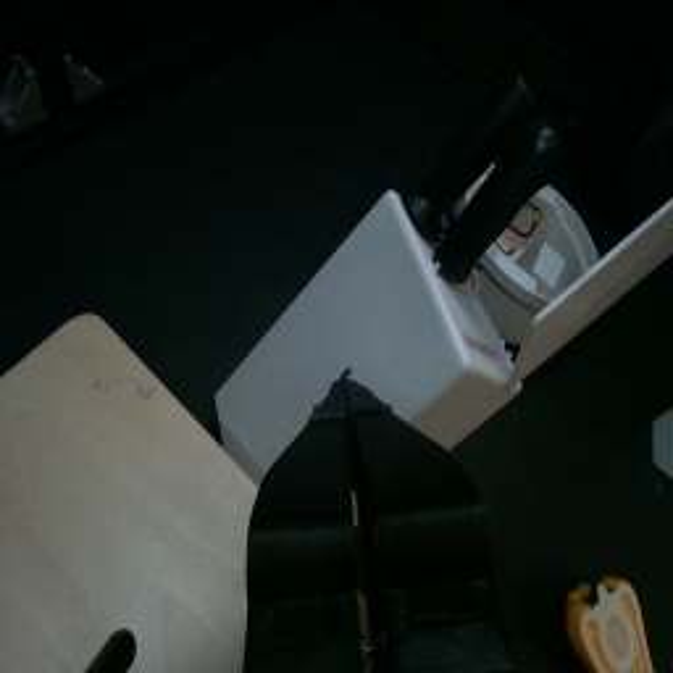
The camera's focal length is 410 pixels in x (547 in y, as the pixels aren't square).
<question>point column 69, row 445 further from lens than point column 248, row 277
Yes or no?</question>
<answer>No.</answer>
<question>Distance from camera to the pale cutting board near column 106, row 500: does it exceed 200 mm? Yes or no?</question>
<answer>No.</answer>
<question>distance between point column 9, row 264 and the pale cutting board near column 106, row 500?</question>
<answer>Approx. 220 mm.</answer>
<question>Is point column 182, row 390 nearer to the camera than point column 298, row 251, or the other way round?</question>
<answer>Point column 182, row 390.</answer>
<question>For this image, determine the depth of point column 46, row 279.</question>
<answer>Approx. 270 mm.</answer>
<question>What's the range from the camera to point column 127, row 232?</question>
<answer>Approx. 300 mm.</answer>
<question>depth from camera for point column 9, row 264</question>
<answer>Approx. 268 mm.</answer>
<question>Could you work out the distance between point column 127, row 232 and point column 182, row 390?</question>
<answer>Approx. 107 mm.</answer>
